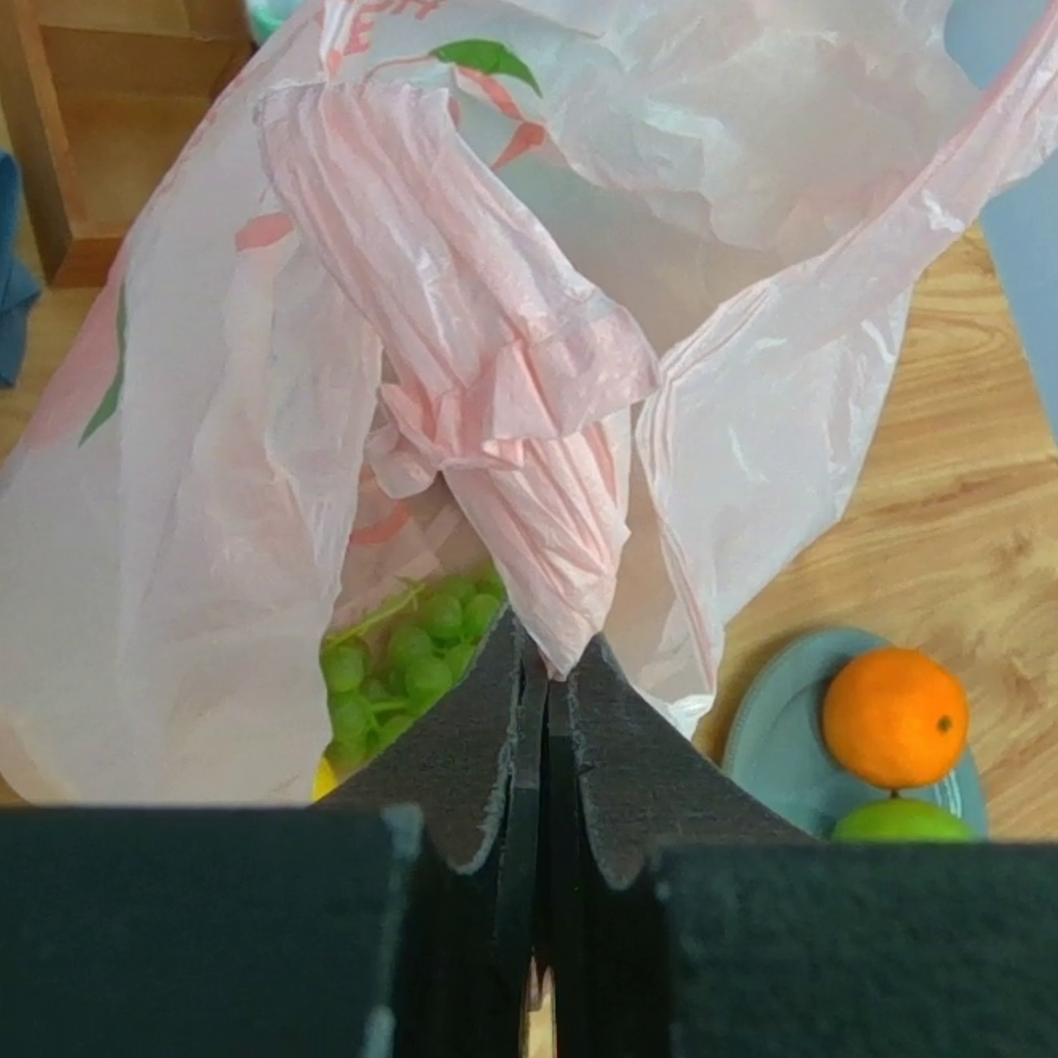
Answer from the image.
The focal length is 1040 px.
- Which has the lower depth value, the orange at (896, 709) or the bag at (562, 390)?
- The bag.
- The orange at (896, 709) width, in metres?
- 0.074 m.
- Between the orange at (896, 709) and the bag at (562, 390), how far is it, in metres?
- 0.482 m.
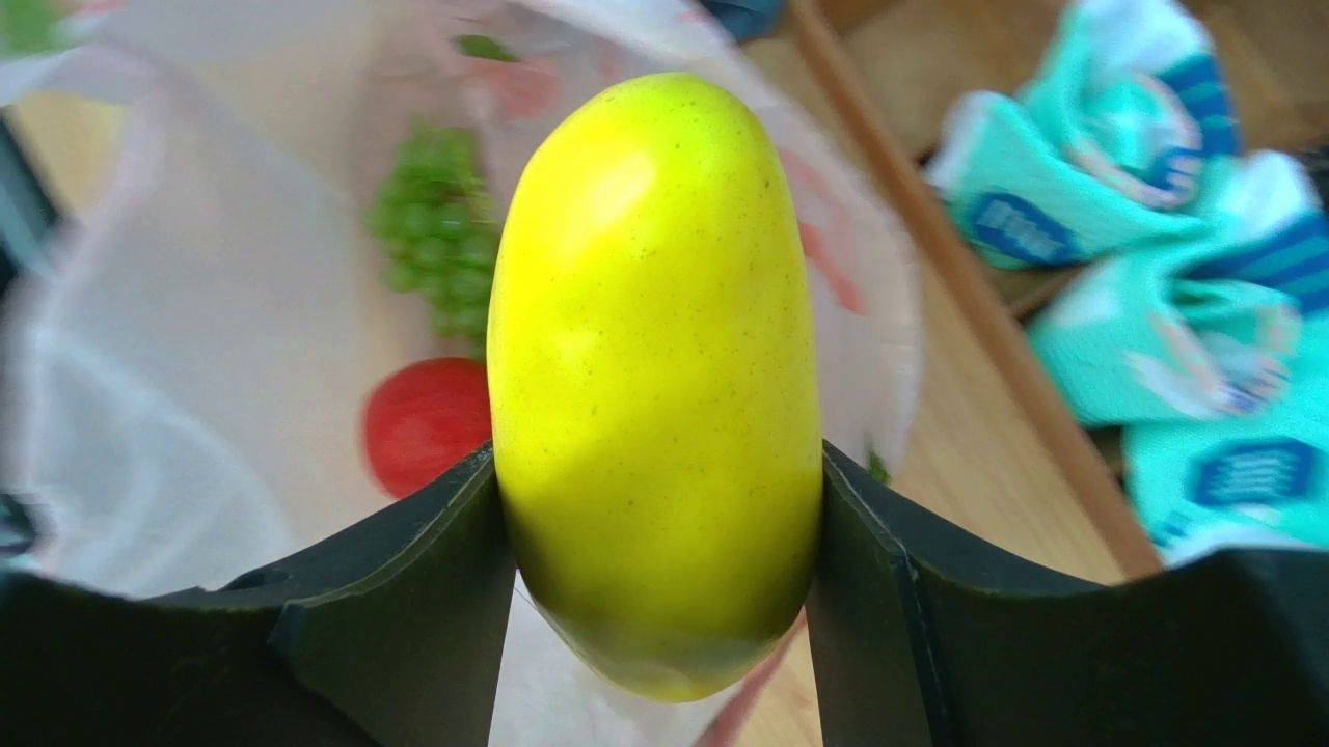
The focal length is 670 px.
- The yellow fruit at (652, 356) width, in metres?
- 0.053 m.
